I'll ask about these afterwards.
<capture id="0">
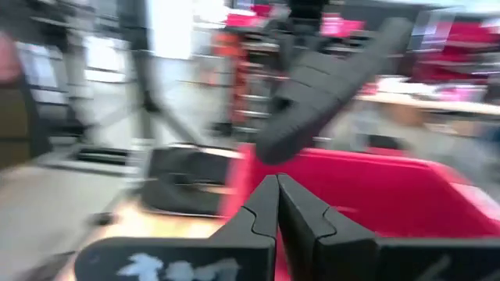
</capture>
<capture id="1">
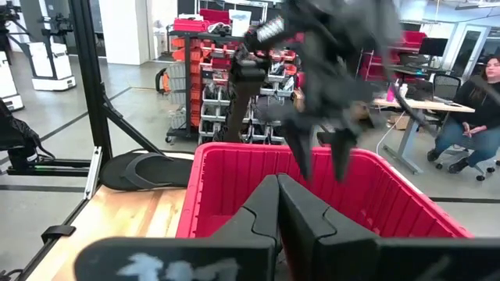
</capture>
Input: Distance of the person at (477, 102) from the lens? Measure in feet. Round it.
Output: 8
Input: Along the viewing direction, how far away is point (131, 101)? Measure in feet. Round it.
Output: 12
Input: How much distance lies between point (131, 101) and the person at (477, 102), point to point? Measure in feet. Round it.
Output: 14
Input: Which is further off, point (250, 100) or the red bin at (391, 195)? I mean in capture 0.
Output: point (250, 100)
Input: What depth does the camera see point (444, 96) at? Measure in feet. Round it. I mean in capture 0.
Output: 7
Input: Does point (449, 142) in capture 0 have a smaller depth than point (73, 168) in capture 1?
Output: No.
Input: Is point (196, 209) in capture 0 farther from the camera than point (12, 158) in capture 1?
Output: No.
